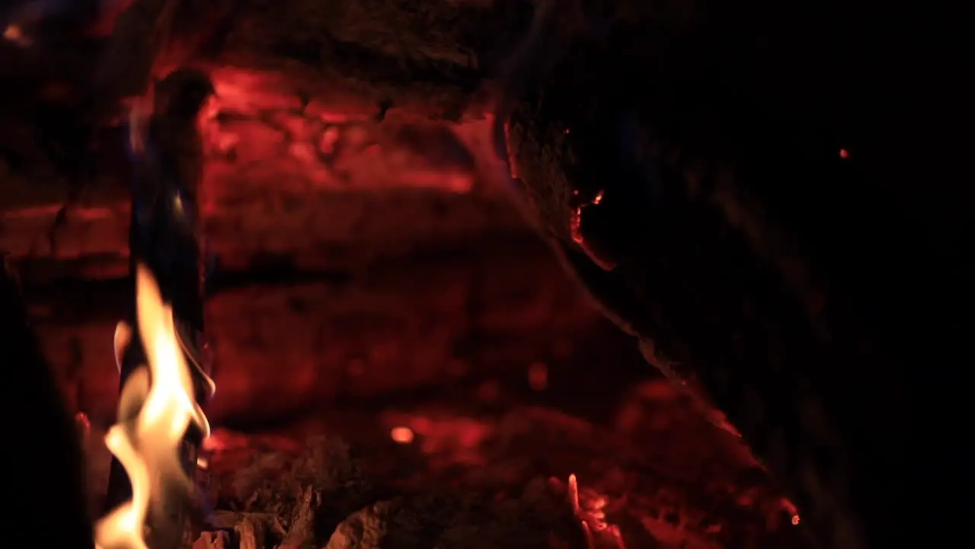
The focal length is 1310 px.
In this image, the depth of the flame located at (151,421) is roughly 20.3 in.
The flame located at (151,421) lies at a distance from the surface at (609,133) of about 8.3 in.
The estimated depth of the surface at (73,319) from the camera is 25.4 in.
